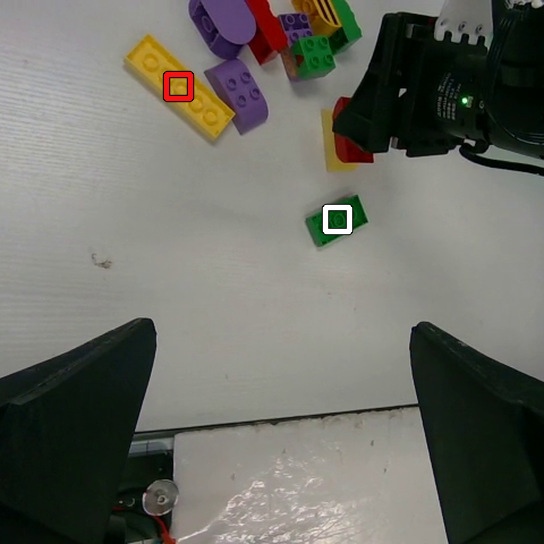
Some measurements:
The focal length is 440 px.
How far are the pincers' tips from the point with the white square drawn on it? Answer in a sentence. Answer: It measures 30.8 cm.
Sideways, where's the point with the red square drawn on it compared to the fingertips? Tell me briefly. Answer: Something like 9.6 cm to the left.
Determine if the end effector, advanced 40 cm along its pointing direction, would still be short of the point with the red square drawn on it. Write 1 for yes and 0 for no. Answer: 0
